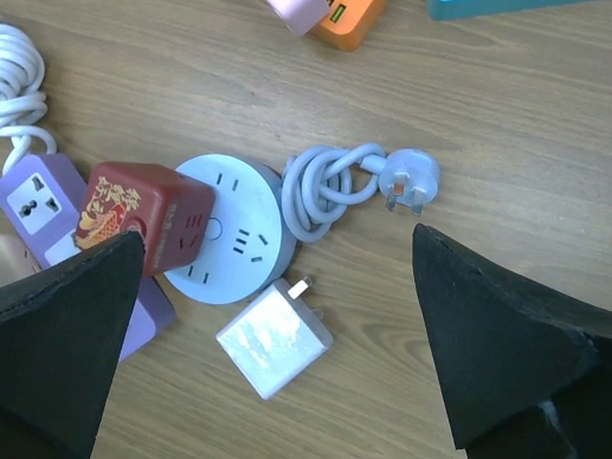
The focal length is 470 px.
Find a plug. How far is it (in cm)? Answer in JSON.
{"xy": [278, 335], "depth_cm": 29.9}
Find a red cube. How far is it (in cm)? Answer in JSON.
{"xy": [149, 199], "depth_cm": 25.7}
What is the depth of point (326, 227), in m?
0.303
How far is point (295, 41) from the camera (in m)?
0.340
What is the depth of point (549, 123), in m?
0.296
